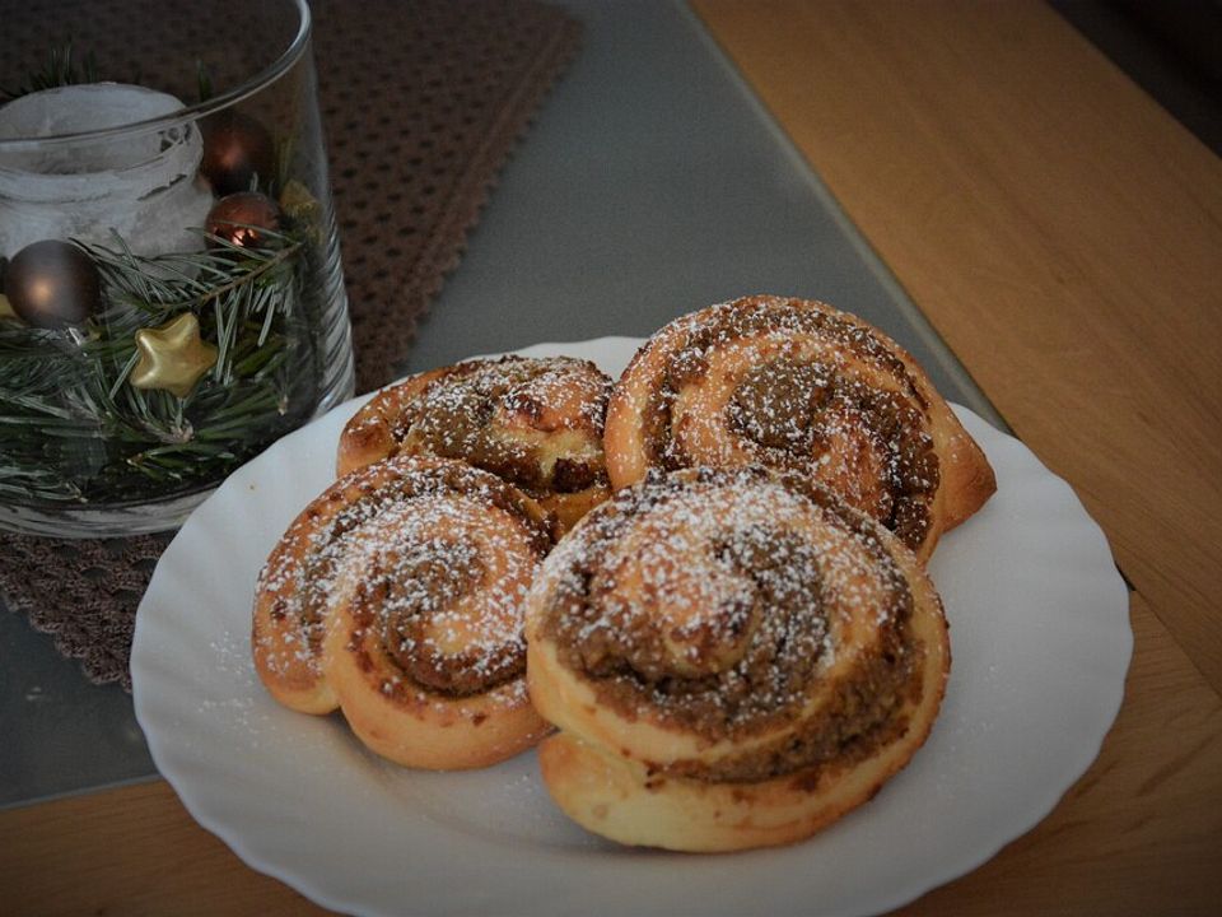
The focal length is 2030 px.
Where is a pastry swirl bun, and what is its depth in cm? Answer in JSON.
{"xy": [728, 661], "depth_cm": 45.4}
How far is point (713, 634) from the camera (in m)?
0.45
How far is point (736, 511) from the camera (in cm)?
47.4
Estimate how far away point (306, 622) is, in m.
0.49
